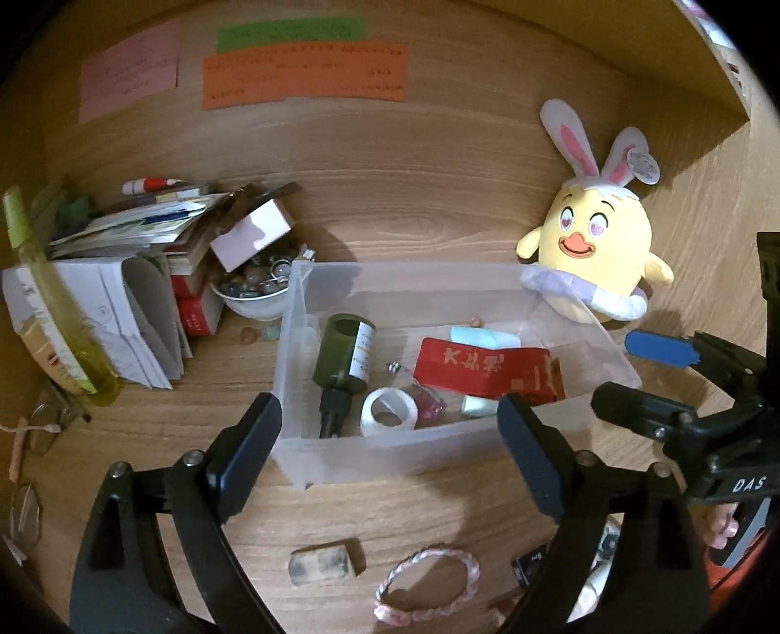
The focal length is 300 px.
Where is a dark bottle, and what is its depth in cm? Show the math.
Position in the image: (342, 368)
Edge pixels: (314, 372), (367, 380)
Size in the image = sqrt((367 - 314)^2 + (380 - 372)^2) = 54 px
True size: about 3.9 cm
Depth = focal length * true size / size in the image = 300 * 3.9 / 54 = 21.7 cm
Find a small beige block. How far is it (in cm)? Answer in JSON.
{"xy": [315, 564], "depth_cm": 12.6}
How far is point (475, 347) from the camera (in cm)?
27.2
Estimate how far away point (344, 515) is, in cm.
16.3
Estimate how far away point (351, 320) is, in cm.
22.2
